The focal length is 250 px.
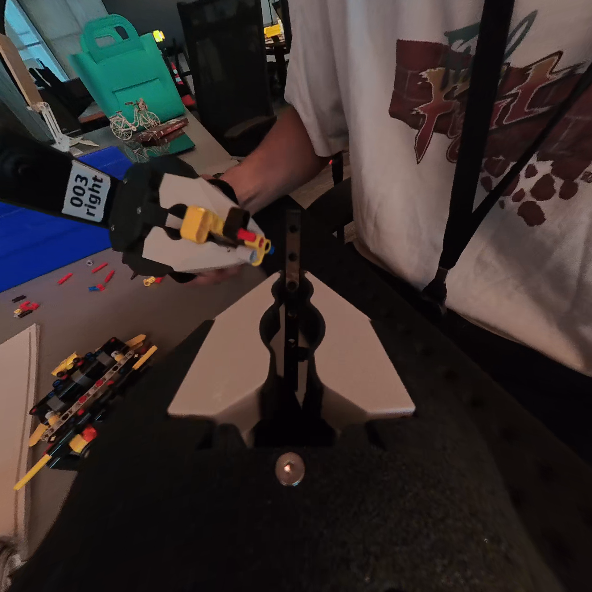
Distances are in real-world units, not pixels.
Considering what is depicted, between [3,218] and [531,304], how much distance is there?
2.052 ft

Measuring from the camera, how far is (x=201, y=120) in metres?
1.202

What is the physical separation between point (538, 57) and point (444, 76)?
0.057 m

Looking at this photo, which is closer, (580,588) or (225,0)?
(580,588)

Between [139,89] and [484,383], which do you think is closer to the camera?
[484,383]

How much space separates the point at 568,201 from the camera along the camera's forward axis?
0.490 feet

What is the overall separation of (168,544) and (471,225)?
0.755 feet

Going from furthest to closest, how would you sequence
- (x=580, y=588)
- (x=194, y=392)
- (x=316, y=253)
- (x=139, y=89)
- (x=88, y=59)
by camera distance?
(x=139, y=89)
(x=88, y=59)
(x=316, y=253)
(x=580, y=588)
(x=194, y=392)

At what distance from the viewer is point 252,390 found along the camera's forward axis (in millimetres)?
69

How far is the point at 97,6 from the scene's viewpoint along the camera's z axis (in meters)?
4.816

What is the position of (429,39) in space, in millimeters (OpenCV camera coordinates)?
(93, -178, 172)

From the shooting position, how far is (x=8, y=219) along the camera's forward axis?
350mm

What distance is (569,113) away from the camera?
13.3cm

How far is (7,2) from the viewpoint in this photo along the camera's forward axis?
4.338 m

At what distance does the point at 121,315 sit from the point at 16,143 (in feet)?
0.698

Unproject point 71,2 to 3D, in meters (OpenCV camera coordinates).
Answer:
(-4.248, -5.553, 4.691)

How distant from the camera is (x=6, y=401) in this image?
0.260 m

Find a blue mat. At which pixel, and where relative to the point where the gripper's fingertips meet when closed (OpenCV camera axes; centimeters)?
[32, 237], offset (-40.1, -7.5, 22.5)
